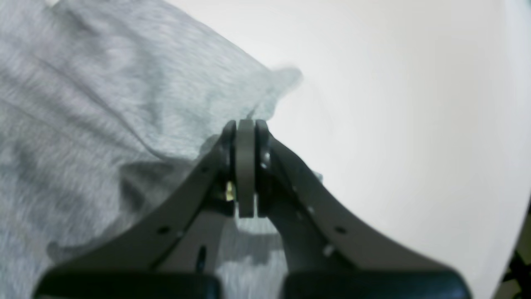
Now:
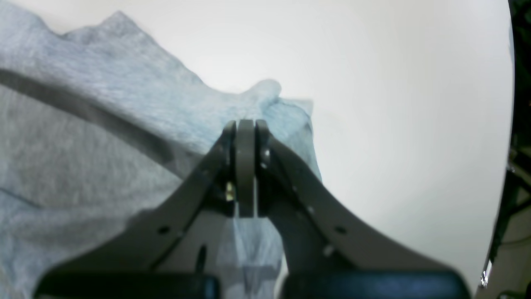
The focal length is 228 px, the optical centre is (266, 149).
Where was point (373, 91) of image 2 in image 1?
[379, 204]
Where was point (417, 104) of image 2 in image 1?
[425, 218]
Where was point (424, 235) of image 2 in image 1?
out of view
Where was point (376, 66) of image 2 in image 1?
[386, 175]
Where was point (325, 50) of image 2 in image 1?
[331, 156]
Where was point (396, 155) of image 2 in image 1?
hidden
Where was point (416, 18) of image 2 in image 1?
[443, 118]
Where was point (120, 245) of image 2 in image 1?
on the gripper
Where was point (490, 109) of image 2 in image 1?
[503, 221]
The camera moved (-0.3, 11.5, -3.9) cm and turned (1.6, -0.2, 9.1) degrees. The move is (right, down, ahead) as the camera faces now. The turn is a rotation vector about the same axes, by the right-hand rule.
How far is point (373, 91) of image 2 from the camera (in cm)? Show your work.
In image 1: (379, 204)
Lens distortion: small
Without the rotation = (379, 204) rotated by (-1.6, 0.2, -9.1) degrees = (389, 192)
Parallax in y = 192 - 91 = 101 px
Pixels from centre = 192 - 149 = 43 px
Depth = (focal length * move down - pixels from centre * move ahead) / parallax = (228 * 11.5 - 43 * (-3.9)) / 101 = (2622 - (-167.7)) / 101 = 2789.7 / 101 = 27.6 cm
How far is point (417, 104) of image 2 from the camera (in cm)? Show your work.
In image 1: (425, 218)
Lens distortion: small
Without the rotation = (425, 218) rotated by (-1.6, 0.2, -9.1) degrees = (437, 199)
Parallax in y = 199 - 104 = 95 px
Pixels from centre = 199 - 149 = 50 px
Depth = (focal length * move down - pixels from centre * move ahead) / parallax = (228 * 11.5 - 50 * (-3.9)) / 95 = (2622 - (-195)) / 95 = 2817 / 95 = 29.7 cm
